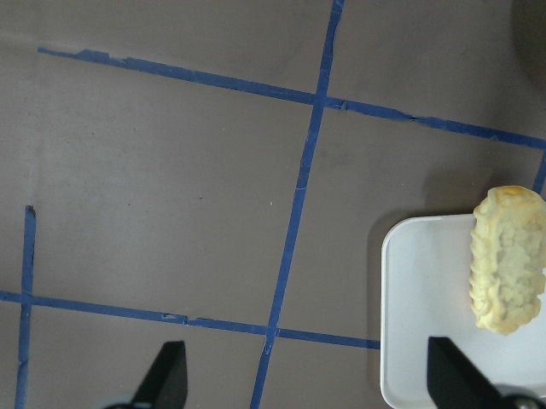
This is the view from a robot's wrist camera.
Q1. Is the plate located at x=425, y=255 most distant from the left or right edge of the photo?
A1. left

Q2. If the camera had to face away from the plate located at x=425, y=255, which way would it rotate, left or right?
A2. left

